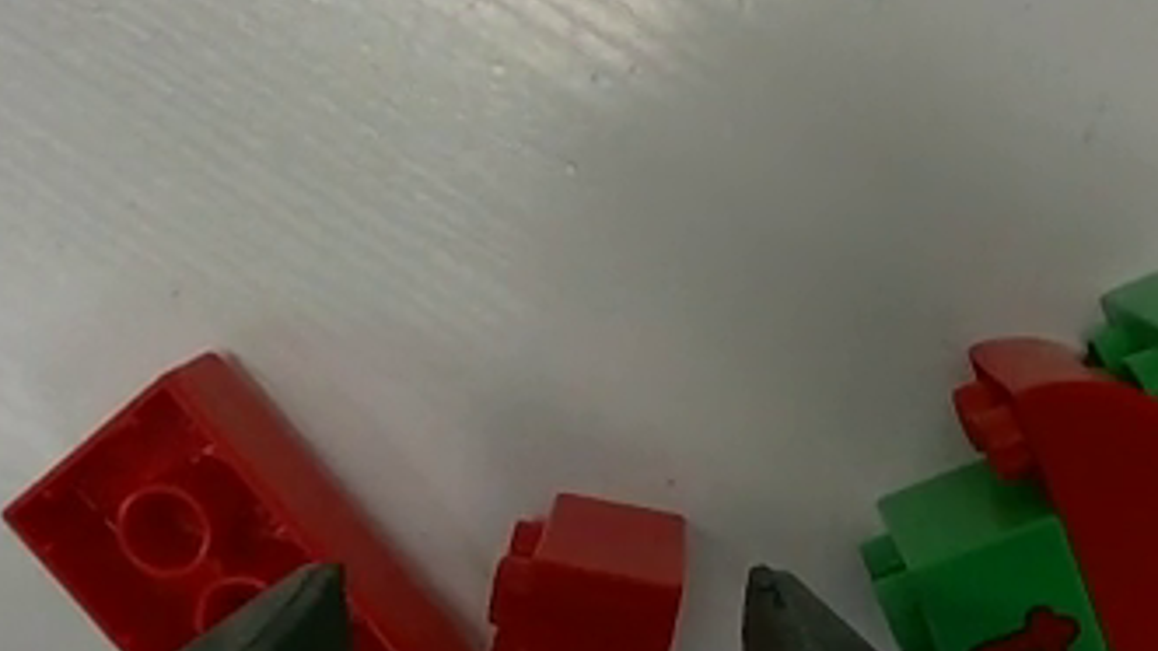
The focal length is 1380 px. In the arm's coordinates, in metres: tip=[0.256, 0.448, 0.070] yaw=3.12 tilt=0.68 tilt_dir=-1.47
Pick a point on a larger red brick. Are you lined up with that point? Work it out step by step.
Larger red brick: pixel (197, 537)
Going straight down, the gripper lands at: (569, 539)
Gap right in the picture ~ -0.051 m
Gap up in the picture ~ -0.003 m
Picture right, in the arm's axes = (cos(yaw), sin(yaw)) = (cos(3.12), sin(3.12)) = (-1.000, 0.022)
Picture up, in the arm's axes = (-sin(yaw), cos(yaw)) = (-0.022, -1.000)
Move = gap right * picture right + gap up * picture up = -0.051 * (-1.000, 0.022) + (-0.003) * (-0.022, -1.000) = (0.051, 0.002) m
New position = tip + move = (0.256, 0.448) + (0.051, 0.002) = (0.307, 0.450) m
Length of the move = sqrt(0.051**2 + 0.002**2) = 0.051 m
Lined up (within 0.02 m)? 0.051 >= 0.02, so no
